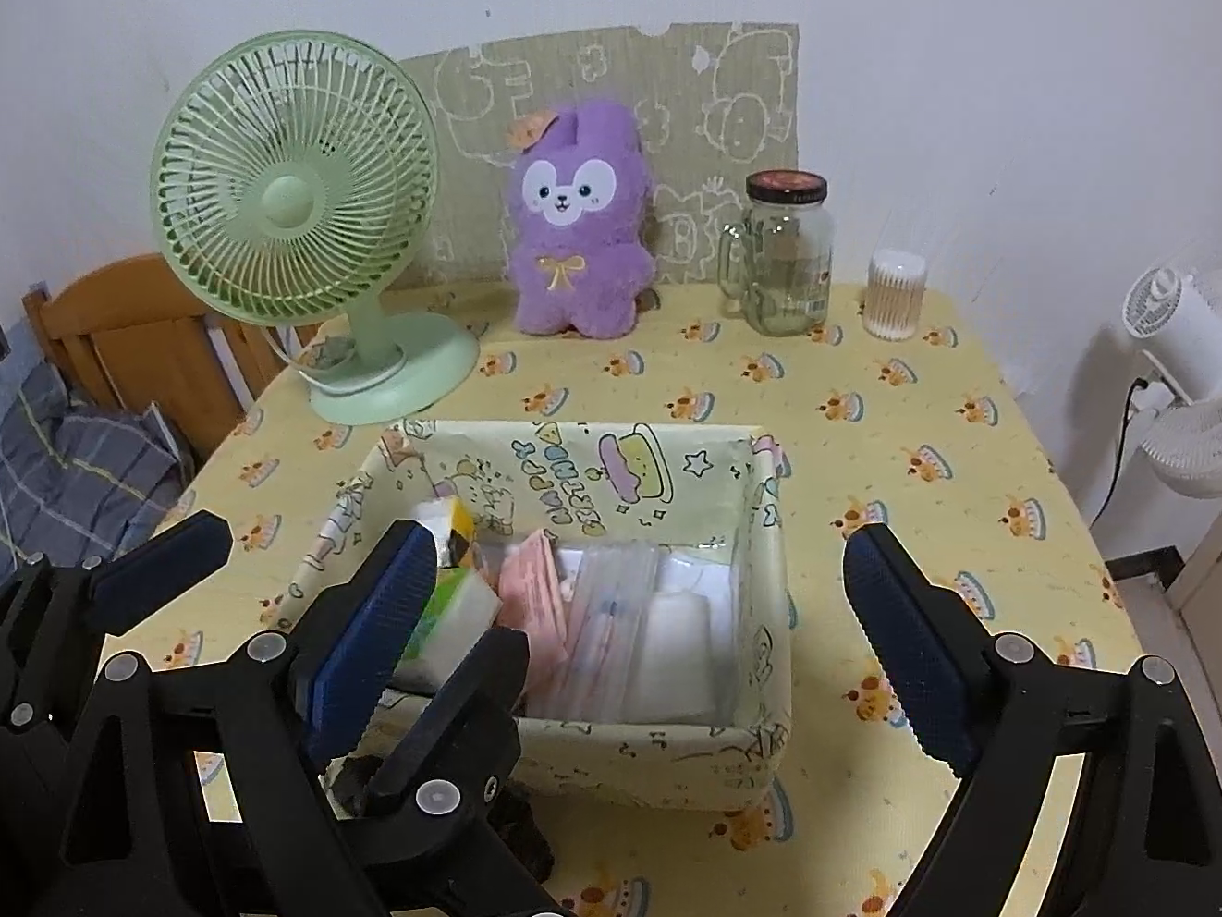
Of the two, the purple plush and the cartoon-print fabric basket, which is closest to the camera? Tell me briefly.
The cartoon-print fabric basket is the nearer one.

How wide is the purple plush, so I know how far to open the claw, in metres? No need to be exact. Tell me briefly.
Probably around 0.12 m.

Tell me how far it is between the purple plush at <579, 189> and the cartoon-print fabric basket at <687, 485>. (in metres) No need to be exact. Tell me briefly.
I'd say 0.32 m.

